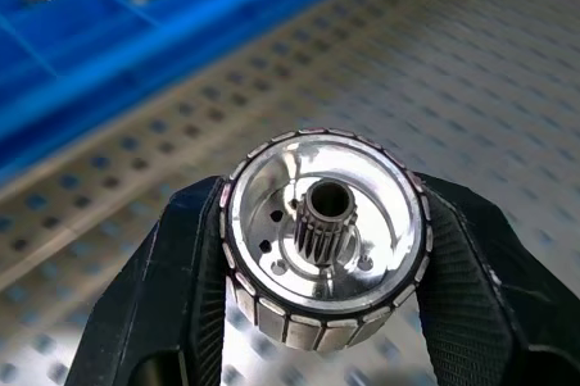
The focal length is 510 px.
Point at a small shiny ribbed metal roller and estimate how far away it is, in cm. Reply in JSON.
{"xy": [326, 230], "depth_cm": 7.7}
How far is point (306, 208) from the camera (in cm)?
7.8
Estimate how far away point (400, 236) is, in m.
0.081
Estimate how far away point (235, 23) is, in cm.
24.7
